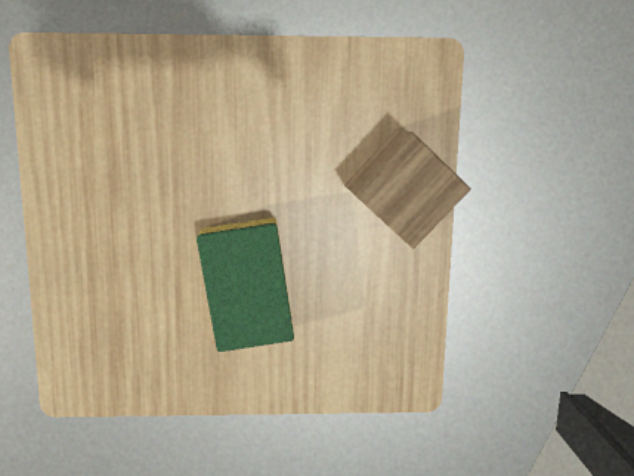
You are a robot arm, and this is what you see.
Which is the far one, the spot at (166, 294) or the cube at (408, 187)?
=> the spot at (166, 294)
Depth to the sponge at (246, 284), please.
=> 41.0 cm
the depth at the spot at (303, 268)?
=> 44.0 cm
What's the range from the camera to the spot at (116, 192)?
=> 41.7 cm
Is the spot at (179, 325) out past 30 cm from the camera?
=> yes
